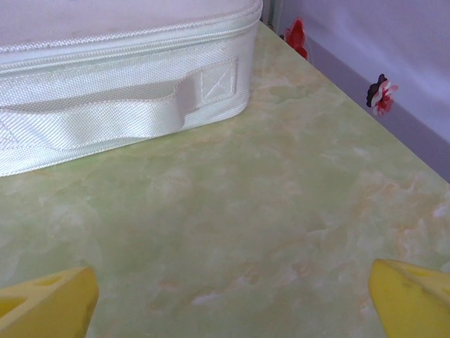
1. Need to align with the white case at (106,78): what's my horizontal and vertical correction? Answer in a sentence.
Move 78 mm to the left and 52 mm up to align with the white case at (106,78).
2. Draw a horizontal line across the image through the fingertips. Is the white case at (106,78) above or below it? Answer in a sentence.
In the image, the white case at (106,78) is above the fingertips.
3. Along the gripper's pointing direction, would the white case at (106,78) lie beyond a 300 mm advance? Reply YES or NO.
NO
